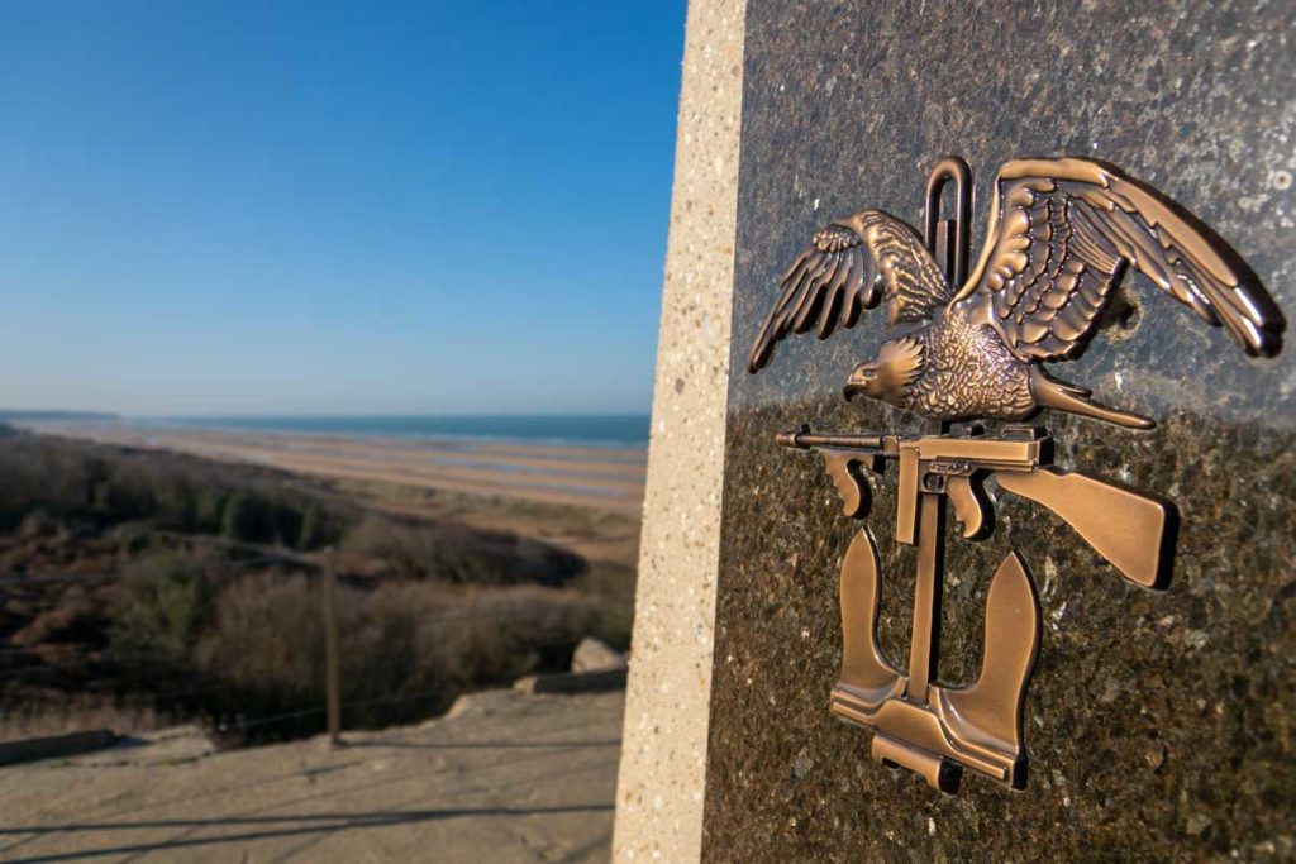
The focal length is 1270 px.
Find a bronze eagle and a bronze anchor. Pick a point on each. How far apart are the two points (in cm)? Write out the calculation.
Bronze eagle: at (1013, 294), depth ≈ 58.4 cm
Bronze anchor: at (991, 380), depth ≈ 59.7 cm
Offset across the image ≈ 3.9 cm
Depth offset = 59.7 − 58.4 = 1.3 cm
Straight-line distance = √(offset across the image² + depth offset²) = √(3.9² + 1.3²) = 4.1 cm
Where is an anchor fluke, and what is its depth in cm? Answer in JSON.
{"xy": [1001, 667], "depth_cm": 59.0}
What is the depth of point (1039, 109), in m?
0.59
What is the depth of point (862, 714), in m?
0.67
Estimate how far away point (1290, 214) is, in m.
0.50
